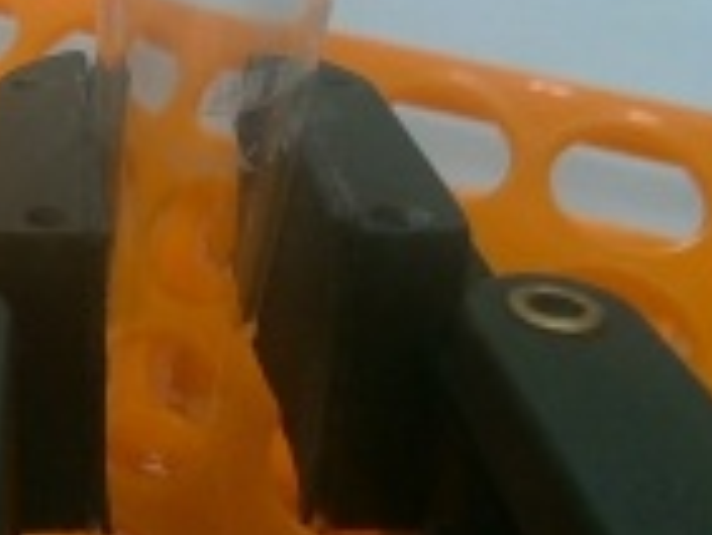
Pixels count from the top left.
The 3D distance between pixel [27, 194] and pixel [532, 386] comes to 0.037 m.
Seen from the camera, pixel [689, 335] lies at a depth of 0.115 m.
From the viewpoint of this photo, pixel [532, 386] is 0.072 m away.
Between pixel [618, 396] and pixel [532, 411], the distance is 0.006 m.
